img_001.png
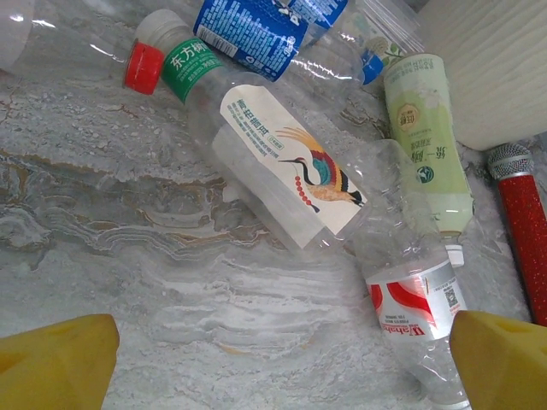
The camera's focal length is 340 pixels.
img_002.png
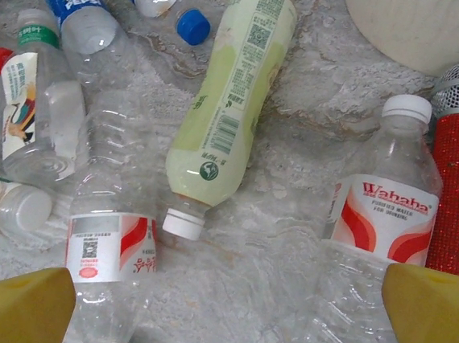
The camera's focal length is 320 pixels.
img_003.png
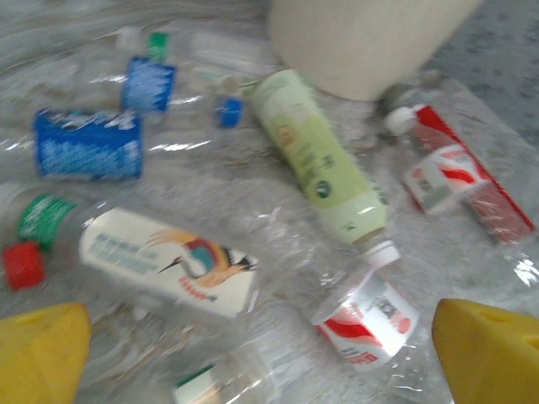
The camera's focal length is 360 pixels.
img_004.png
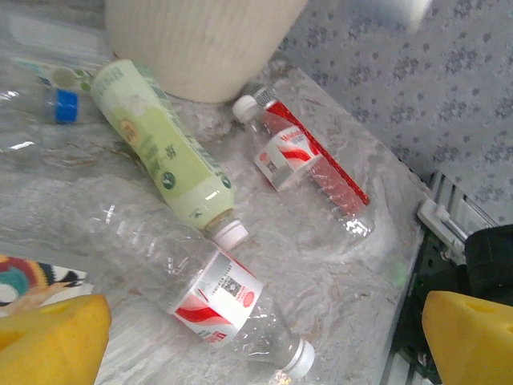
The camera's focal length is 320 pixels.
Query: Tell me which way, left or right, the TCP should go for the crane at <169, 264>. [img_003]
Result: left
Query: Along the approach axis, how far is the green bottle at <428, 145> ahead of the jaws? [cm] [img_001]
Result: 24
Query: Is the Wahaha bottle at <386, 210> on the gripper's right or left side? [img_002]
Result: right
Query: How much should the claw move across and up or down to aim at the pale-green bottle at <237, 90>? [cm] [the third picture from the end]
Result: right by 1 and up by 2
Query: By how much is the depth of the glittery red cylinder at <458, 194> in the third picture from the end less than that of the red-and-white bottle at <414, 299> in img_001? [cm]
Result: 4
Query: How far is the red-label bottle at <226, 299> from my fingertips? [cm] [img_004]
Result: 15
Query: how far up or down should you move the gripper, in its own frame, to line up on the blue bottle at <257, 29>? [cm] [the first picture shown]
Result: up by 8
